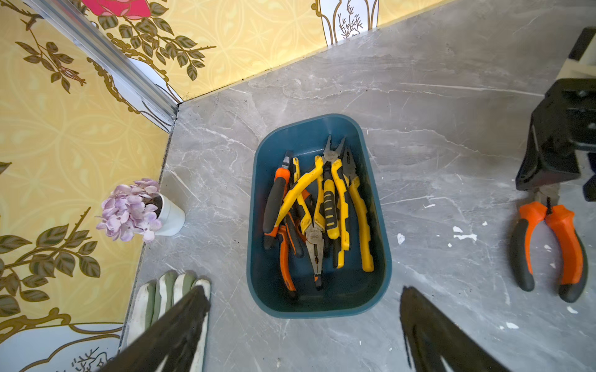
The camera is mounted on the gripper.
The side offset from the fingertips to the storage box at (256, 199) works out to 61 mm to the left.
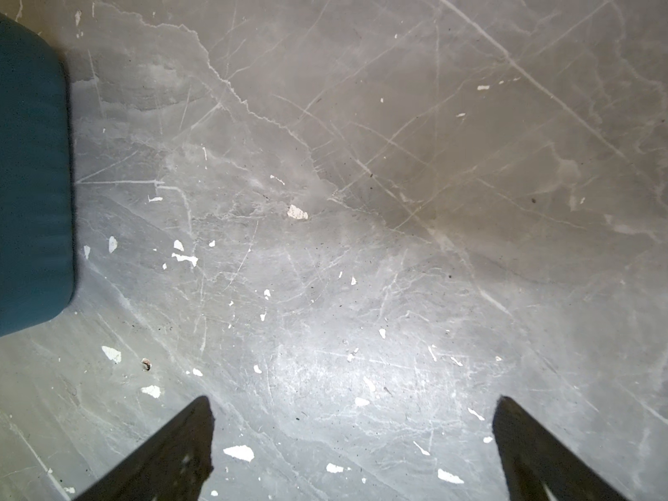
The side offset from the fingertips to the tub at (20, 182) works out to 233 mm to the left.
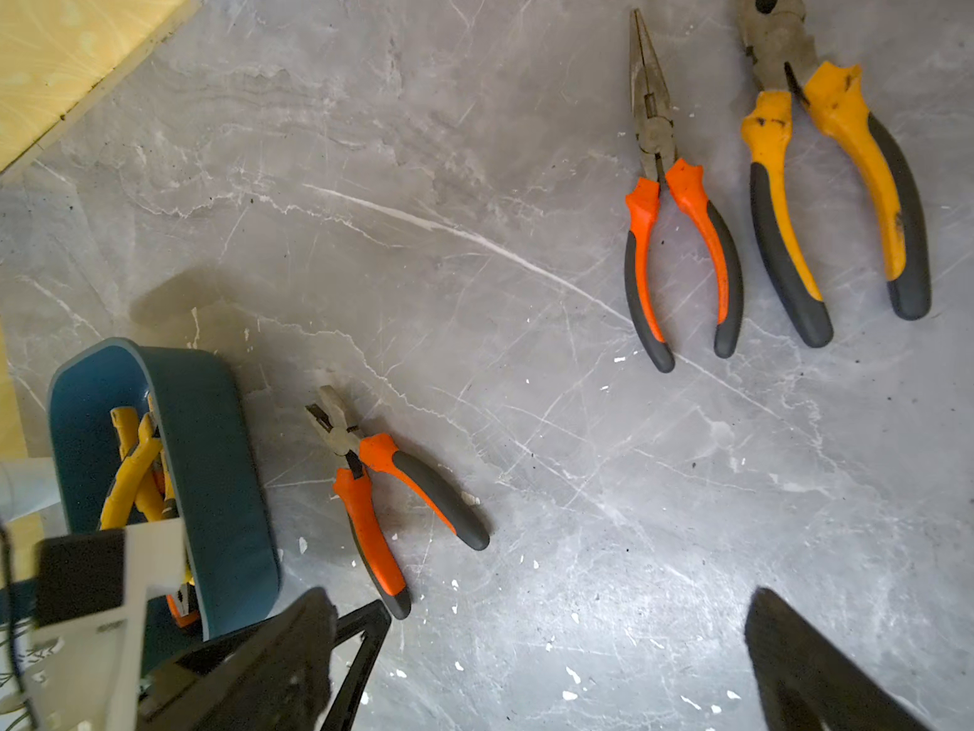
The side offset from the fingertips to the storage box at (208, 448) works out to 247 mm to the left.
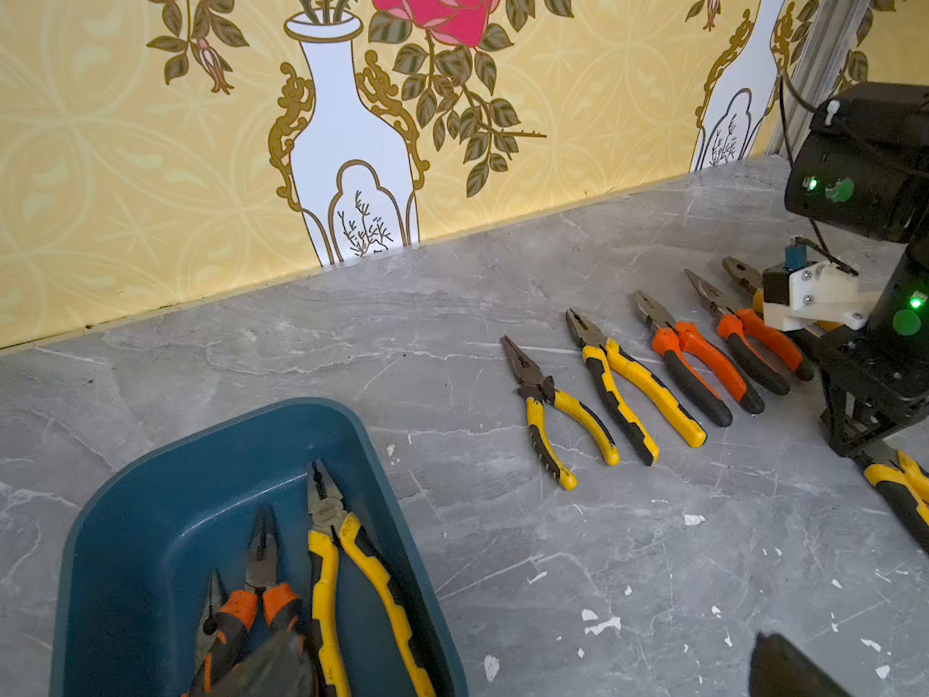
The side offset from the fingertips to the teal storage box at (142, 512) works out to 237 mm to the left.
